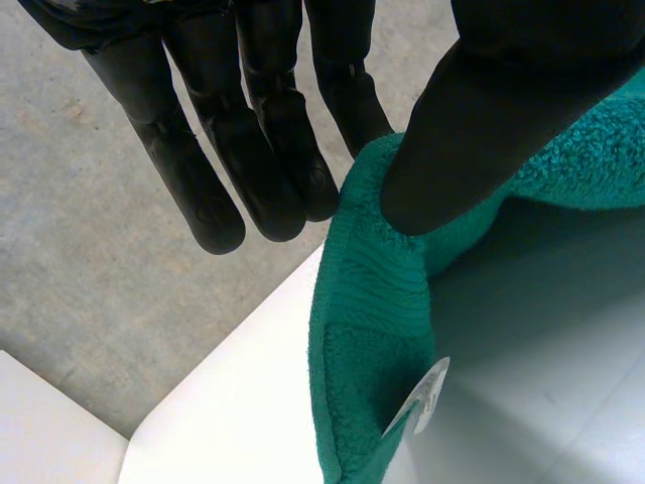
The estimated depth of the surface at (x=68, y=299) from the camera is 60.3 cm.
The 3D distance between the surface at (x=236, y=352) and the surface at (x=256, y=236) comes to 19.7 cm.
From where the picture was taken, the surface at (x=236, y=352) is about 59.2 cm away.
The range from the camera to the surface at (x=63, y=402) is 58.9 cm.
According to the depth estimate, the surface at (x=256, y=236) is 68.0 cm from the camera.
